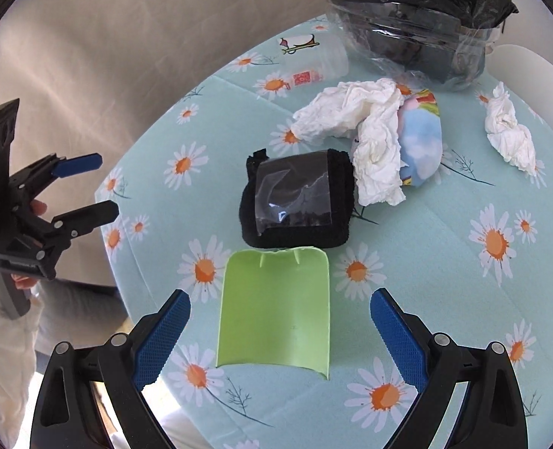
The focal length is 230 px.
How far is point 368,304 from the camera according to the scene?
15.1 centimetres

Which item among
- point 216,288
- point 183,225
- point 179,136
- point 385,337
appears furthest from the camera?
point 179,136

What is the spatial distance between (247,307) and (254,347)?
31 millimetres

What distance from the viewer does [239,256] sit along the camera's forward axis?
15.7cm

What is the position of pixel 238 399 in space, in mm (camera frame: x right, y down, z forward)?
(-32, 143, 149)

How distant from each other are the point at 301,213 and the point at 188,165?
173 mm

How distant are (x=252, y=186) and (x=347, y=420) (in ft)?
0.620

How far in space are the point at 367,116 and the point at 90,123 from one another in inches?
21.60

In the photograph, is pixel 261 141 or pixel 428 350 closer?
pixel 428 350

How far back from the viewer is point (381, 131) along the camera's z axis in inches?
5.76

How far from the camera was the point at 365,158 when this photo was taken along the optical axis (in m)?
0.144

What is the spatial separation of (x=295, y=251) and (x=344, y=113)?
0.112m

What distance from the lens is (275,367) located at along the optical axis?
15.3cm

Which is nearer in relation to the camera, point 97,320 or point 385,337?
point 385,337

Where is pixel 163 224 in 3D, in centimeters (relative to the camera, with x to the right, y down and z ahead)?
(-12.3, 0.0, 23.1)

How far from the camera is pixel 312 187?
0.456ft

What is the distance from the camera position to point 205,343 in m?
0.174

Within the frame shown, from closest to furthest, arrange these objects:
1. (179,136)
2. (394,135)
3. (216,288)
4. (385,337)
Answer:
(385,337)
(394,135)
(216,288)
(179,136)

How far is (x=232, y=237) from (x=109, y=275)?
629 mm

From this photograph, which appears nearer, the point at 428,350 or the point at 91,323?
the point at 428,350

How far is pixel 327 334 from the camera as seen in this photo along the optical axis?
126mm

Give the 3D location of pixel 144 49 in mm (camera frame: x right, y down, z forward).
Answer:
(-288, -383, 334)

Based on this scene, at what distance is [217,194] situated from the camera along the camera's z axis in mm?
222
